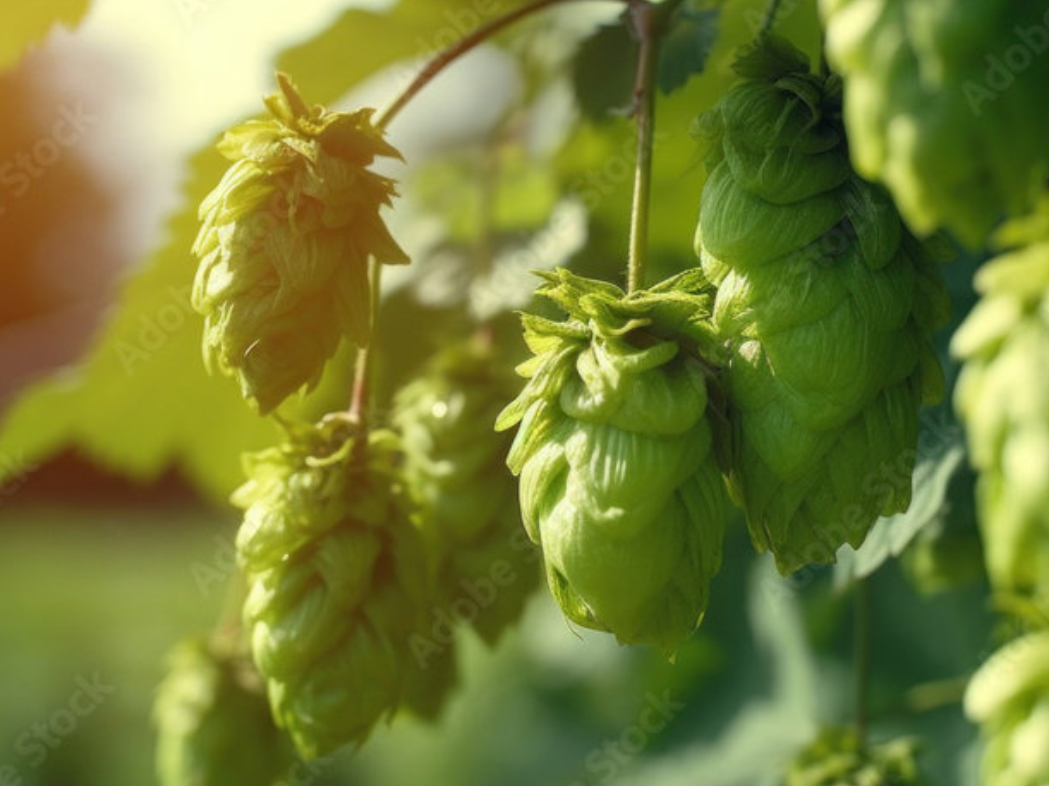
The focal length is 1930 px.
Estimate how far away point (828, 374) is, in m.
0.228
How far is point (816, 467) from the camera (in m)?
0.234
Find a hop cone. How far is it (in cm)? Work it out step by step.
Location: (811, 311)
Opposite edges: (770, 38), (831, 558)
Span in the image = sqrt((831 - 770)**2 + (558 - 38)**2) = 524 px
Real span ~ 6.4 cm
Distance = focal length * real span / span in the image = 1930 * 6.4 / 524 = 23.6 cm
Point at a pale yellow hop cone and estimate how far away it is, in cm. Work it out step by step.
Location: (292, 246)
Opposite edges: (258, 407), (320, 108)
Span in the image = sqrt((320 - 258)**2 + (407 - 108)**2) = 305 px
Real span ~ 4.1 cm
Distance = focal length * real span / span in the image = 1930 * 4.1 / 305 = 25.9 cm
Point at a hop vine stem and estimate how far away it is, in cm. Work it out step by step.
Location: (861, 661)
Opposite edges: (861, 747), (862, 579)
Span in the image = sqrt((862 - 861)**2 + (747 - 579)**2) = 168 px
Real span ~ 3.0 cm
Distance = focal length * real span / span in the image = 1930 * 3.0 / 168 = 34.5 cm
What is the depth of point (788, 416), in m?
0.231
